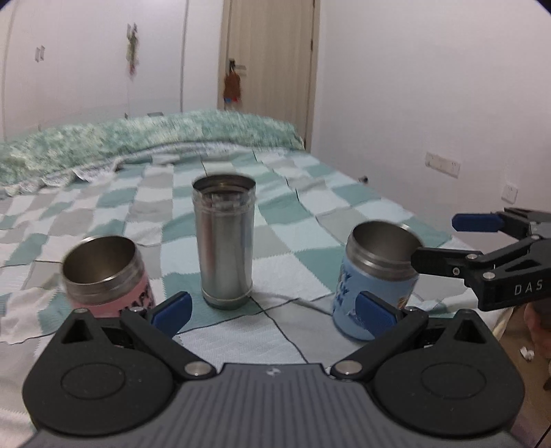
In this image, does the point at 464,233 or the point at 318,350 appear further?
the point at 464,233

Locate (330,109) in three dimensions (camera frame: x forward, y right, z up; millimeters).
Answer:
(2161, 502, 1106)

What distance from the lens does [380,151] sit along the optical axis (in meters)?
1.751

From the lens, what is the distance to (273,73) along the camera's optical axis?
2021mm

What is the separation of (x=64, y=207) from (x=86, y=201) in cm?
7.1

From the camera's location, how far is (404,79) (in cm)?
136.8

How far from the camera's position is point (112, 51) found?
1.356 metres

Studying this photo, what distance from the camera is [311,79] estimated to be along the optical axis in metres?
2.186

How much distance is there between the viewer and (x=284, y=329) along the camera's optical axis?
0.882 ft

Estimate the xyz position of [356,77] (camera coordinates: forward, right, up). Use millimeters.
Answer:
(1767, 659, 1244)

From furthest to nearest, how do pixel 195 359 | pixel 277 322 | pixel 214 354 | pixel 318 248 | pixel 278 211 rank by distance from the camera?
1. pixel 278 211
2. pixel 318 248
3. pixel 277 322
4. pixel 214 354
5. pixel 195 359

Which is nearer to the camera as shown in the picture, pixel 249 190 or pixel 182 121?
pixel 249 190

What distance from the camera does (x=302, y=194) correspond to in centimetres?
61.6

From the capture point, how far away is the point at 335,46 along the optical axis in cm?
187.1

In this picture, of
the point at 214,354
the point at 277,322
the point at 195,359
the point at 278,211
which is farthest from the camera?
the point at 278,211

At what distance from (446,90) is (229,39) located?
1.723 meters

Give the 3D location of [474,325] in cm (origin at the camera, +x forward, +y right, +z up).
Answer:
(7.0, 7.4, -3.6)

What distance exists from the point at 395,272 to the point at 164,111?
2.145 metres

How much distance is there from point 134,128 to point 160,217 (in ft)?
1.981

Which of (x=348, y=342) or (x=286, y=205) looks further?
(x=286, y=205)

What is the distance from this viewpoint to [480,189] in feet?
3.520

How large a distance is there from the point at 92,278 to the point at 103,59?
85.55 inches

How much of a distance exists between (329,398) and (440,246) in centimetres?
46.8
